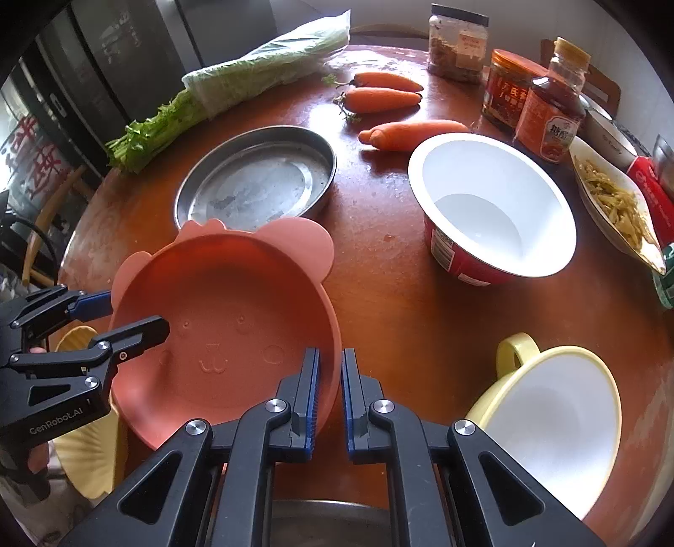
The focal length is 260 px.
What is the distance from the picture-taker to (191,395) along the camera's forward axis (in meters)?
0.130

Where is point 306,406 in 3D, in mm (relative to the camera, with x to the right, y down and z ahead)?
(-9, 39, 80)

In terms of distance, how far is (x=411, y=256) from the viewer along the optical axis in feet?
0.535

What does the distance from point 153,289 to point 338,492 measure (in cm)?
16.7

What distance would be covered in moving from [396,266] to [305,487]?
145 millimetres

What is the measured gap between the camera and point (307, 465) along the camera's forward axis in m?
0.120

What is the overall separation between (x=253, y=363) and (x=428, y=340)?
0.100 m

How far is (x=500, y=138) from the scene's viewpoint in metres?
0.212

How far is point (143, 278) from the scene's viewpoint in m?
0.136

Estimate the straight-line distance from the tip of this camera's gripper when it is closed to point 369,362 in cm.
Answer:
2.3

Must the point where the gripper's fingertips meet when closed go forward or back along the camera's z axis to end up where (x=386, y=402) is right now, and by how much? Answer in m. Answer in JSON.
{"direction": "back", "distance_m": 0.049}

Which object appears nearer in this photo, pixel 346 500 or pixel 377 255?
pixel 346 500

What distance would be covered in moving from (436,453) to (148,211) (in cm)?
30.6

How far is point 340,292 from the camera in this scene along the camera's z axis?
0.159 m

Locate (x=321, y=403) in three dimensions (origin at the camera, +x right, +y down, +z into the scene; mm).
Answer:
(-5, 48, 102)

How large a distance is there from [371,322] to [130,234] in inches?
10.05

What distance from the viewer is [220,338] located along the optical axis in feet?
0.466

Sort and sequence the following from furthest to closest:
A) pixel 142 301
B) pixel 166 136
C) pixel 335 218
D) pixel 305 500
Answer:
pixel 166 136, pixel 335 218, pixel 142 301, pixel 305 500

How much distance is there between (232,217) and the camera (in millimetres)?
194

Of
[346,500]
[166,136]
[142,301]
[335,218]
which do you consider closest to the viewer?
[346,500]

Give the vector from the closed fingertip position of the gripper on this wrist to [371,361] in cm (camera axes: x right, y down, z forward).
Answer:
(2.0, 0.4, 1.1)

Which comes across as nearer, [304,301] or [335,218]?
[304,301]

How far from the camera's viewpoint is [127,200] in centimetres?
23.8

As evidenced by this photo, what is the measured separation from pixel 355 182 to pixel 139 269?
0.171 meters

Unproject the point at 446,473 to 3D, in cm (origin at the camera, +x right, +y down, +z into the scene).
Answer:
(3.5, 5.7, 5.9)

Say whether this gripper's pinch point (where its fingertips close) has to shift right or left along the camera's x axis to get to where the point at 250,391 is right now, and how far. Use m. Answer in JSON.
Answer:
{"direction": "left", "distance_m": 0.047}
